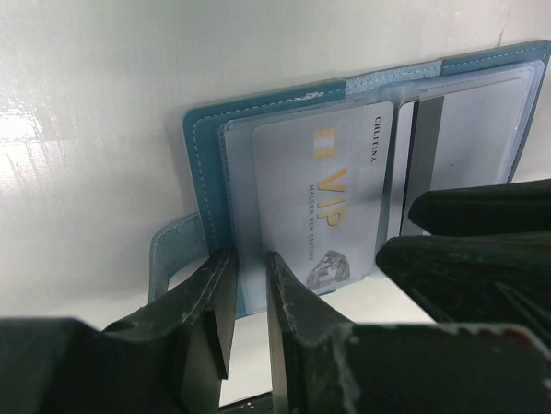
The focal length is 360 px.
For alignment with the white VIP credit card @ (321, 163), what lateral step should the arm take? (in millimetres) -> right 27
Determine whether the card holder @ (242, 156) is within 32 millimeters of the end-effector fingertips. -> no
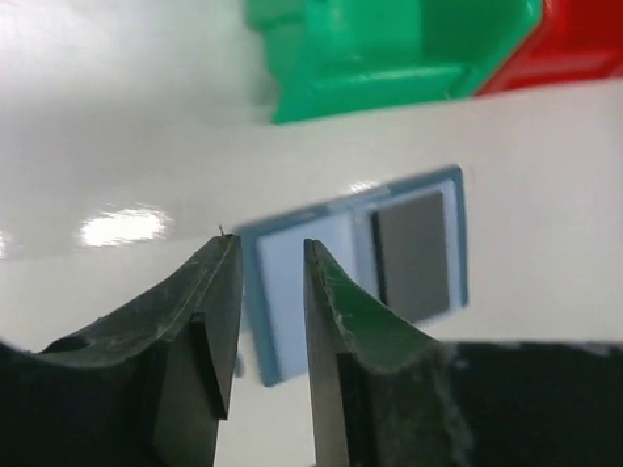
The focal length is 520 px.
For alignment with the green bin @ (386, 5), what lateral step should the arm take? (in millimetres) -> right 59
